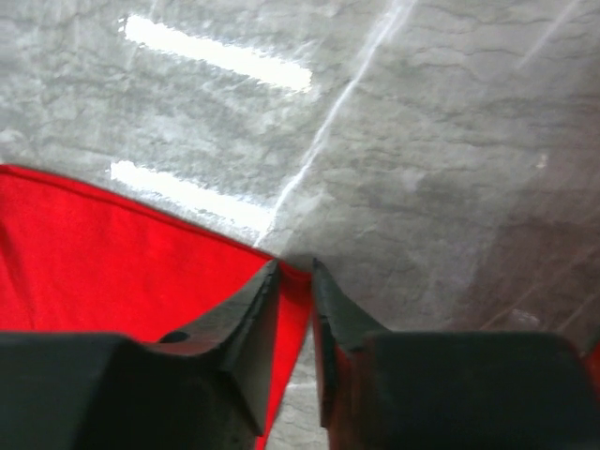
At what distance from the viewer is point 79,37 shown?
0.14 metres

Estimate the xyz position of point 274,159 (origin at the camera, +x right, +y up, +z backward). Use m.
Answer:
(-0.013, 0.024, -0.140)

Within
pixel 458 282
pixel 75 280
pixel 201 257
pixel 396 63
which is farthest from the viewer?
pixel 75 280

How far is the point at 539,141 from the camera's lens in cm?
11.8

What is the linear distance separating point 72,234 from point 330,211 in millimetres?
124

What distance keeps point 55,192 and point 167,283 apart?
6.5 cm

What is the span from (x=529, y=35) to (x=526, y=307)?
0.09 metres

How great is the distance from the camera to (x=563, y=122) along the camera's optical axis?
4.51 inches

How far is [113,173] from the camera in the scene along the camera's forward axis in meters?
0.16

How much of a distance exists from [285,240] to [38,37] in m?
0.13

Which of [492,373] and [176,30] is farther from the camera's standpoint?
[176,30]

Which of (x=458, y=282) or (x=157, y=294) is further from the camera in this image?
(x=157, y=294)

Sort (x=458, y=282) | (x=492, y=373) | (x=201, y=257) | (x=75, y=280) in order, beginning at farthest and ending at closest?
(x=75, y=280) → (x=201, y=257) → (x=458, y=282) → (x=492, y=373)

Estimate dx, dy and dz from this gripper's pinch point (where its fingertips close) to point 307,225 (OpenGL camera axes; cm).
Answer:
(0.5, 1.8, 0.3)

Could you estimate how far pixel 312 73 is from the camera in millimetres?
126

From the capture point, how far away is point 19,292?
0.19 meters

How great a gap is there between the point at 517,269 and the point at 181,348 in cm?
12.1

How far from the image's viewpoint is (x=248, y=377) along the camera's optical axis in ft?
0.28

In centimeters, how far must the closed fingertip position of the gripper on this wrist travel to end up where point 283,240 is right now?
1.2

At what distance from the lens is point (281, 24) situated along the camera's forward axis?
12.3 cm

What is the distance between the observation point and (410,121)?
125mm

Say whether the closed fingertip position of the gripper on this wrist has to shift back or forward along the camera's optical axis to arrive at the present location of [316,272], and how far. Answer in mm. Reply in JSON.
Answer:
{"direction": "back", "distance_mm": 20}

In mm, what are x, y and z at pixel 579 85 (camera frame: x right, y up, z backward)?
(82, 42, -110)

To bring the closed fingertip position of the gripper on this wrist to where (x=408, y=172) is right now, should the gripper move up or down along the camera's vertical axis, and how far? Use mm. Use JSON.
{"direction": "up", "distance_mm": 36}

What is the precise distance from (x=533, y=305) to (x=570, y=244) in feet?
0.09

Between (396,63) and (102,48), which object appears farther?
(102,48)

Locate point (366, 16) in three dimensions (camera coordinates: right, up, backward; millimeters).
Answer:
(19, 66, -117)
